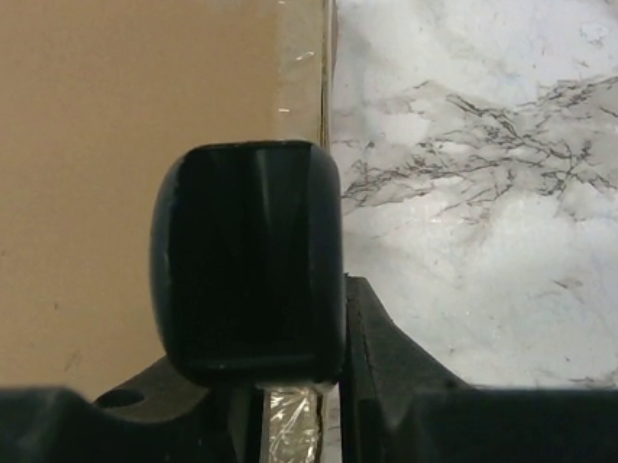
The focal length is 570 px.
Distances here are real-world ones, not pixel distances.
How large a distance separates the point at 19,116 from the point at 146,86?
0.06 meters

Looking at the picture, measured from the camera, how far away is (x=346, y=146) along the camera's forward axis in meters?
0.30

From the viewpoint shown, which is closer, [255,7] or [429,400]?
[429,400]

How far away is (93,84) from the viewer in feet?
0.83

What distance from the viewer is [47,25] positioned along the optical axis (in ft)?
0.85

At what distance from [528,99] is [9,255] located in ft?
0.87

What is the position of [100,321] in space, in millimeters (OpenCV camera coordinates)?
(-88, 38, 246)

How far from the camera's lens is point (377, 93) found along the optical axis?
30.4cm

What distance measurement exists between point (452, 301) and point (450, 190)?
5.8 centimetres

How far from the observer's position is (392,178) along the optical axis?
300 millimetres

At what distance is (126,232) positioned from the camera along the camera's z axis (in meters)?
0.25

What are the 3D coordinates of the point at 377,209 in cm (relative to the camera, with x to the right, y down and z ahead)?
(3.6, -1.2, 30.0)

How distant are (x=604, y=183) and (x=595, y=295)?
0.06m

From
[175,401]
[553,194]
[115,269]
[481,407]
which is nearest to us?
[481,407]

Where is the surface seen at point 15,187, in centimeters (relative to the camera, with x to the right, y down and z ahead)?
(-12.9, -2.0, 25.4)

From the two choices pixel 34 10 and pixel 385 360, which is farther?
pixel 34 10

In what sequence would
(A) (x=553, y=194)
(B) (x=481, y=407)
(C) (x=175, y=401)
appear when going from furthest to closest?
1. (A) (x=553, y=194)
2. (C) (x=175, y=401)
3. (B) (x=481, y=407)

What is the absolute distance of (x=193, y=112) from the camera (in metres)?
0.25

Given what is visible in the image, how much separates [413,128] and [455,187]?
0.127 ft

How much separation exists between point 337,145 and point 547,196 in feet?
0.37

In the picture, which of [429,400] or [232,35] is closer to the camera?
[429,400]

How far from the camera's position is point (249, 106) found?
24.5 cm

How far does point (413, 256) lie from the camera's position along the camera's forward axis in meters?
0.30
